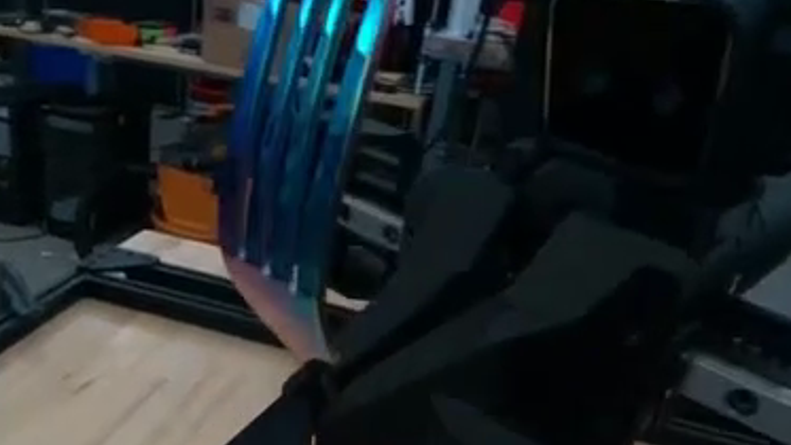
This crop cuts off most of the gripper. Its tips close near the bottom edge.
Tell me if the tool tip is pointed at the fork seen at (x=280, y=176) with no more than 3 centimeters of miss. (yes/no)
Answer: no
